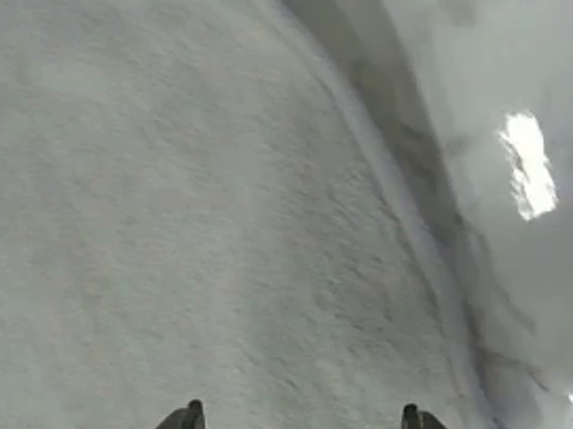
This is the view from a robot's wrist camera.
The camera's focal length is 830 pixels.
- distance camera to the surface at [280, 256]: 7.4 in.
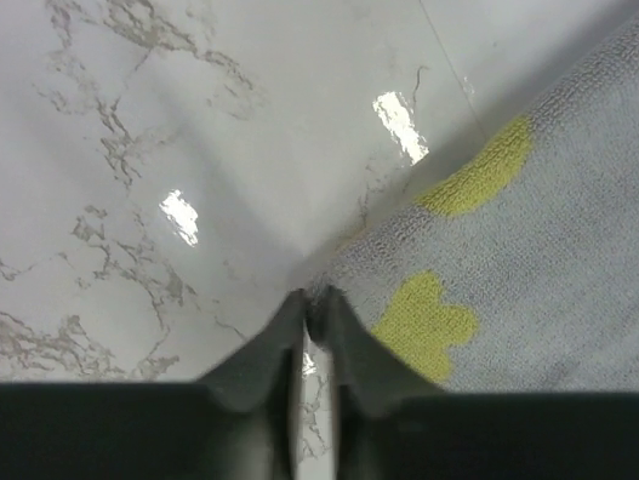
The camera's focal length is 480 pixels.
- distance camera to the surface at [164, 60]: 5.3 in.
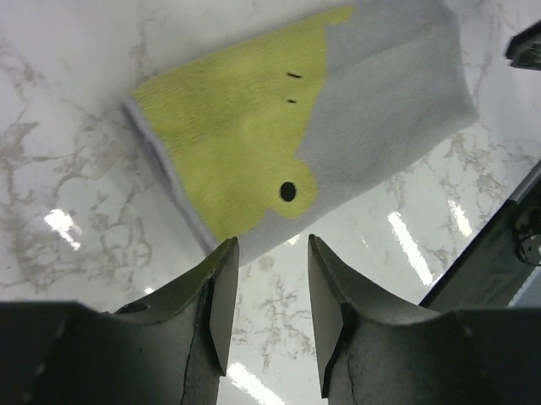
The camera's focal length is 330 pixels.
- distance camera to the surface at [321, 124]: 9.5 in.
